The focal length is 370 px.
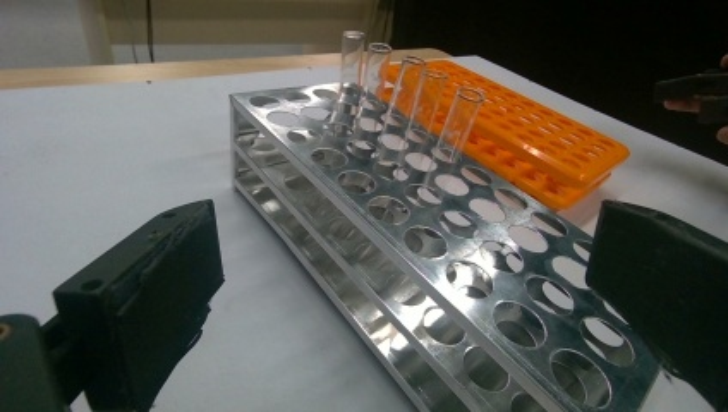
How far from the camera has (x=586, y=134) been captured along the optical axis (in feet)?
1.241

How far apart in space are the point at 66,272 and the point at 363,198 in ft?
0.523

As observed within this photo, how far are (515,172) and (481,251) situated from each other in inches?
7.99

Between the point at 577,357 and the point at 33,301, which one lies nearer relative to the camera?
the point at 577,357

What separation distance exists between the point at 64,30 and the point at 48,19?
100 mm

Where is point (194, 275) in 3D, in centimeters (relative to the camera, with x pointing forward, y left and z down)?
(7.5, 3.4, 1.4)

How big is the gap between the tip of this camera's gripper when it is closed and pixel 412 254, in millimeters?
41

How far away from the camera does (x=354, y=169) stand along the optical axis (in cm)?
19.0

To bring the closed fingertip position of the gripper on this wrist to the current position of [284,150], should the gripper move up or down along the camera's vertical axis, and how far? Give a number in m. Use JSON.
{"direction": "up", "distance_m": 0.032}

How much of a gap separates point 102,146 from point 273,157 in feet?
0.493

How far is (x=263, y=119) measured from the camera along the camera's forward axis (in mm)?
214

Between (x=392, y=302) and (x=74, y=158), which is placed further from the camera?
(x=74, y=158)

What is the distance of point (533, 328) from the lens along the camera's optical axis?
0.427 ft

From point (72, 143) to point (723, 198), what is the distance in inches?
25.86

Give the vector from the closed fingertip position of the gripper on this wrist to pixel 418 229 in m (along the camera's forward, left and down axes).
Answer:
(0.050, -0.014, 0.008)

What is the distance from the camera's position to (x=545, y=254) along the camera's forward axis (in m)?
0.166

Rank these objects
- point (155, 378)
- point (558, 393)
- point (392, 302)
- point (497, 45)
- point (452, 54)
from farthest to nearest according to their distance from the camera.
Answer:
point (452, 54) → point (497, 45) → point (392, 302) → point (558, 393) → point (155, 378)

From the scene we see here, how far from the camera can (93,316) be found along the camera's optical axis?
5.4 cm

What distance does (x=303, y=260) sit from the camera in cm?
21.6

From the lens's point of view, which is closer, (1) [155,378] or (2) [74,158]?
(1) [155,378]

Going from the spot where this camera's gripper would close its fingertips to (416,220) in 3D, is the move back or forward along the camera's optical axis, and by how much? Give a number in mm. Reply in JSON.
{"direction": "forward", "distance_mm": 54}

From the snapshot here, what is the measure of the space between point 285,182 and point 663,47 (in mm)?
1184

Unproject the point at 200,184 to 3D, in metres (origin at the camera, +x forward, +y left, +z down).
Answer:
(0.270, 0.119, -0.016)

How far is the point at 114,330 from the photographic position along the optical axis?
0.181 feet

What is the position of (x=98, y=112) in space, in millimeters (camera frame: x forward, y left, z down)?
(320, 229, -81)

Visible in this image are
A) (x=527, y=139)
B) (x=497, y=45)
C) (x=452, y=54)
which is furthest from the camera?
(x=452, y=54)

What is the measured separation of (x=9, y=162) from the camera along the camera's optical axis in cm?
24.9
